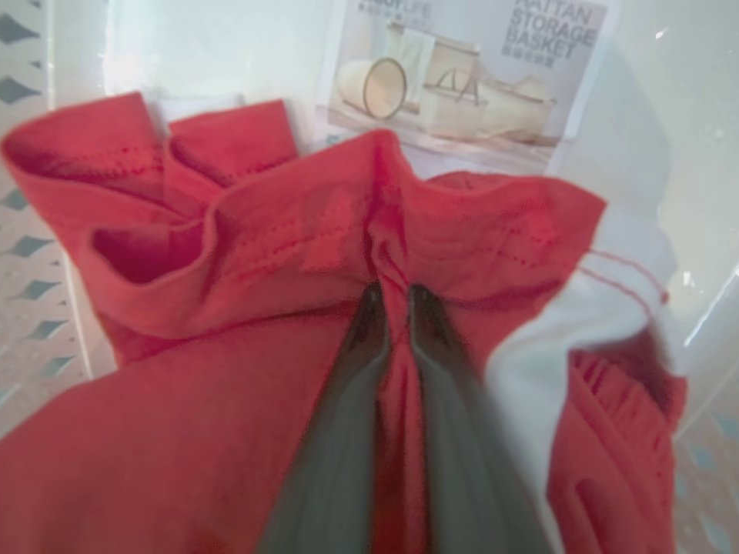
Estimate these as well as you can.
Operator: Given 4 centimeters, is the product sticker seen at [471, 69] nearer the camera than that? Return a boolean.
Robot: False
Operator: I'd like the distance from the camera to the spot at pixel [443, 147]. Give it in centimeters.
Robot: 9.8 centimeters
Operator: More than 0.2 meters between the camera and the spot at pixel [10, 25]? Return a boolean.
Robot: False
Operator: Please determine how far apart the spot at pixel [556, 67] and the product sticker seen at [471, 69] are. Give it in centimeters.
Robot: 2.0 centimeters
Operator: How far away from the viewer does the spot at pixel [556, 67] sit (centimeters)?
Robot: 8.4 centimeters
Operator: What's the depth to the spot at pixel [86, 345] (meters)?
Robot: 0.137 meters
